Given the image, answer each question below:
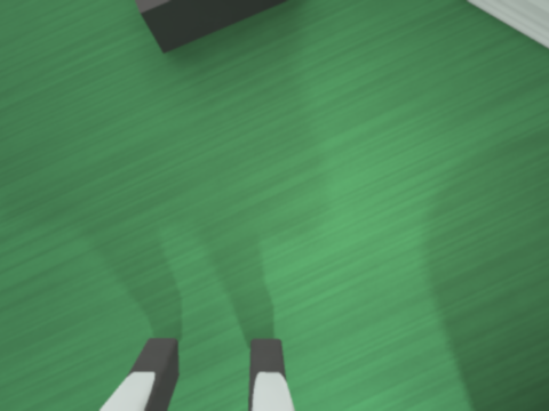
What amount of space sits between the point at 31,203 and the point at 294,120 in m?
0.081

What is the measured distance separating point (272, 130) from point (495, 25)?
0.236ft

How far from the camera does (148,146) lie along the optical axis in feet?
0.346

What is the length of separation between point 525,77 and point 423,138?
34mm

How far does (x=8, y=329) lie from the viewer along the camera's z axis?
98mm

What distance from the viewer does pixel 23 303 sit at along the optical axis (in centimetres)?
9.9

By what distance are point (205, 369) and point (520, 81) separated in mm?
118

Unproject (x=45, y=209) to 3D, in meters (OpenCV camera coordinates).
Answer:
(-0.067, 0.001, 0.103)

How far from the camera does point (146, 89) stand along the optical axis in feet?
0.356

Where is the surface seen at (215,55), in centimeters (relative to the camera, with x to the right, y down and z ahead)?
(-1.8, -4.6, 11.0)

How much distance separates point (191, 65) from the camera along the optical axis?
0.109 metres

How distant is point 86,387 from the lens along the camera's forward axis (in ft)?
0.310

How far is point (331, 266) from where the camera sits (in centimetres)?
9.8

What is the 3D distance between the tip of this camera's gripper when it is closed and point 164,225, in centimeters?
3.8

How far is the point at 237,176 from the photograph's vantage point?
0.103 meters

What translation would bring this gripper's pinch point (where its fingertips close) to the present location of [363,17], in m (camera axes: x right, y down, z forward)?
(0.041, -0.093, 0.024)

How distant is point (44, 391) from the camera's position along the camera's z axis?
3.73 inches

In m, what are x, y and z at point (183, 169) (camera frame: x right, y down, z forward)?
(-0.026, -0.010, 0.104)

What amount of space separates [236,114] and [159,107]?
0.92 inches

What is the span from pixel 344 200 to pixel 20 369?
0.329ft
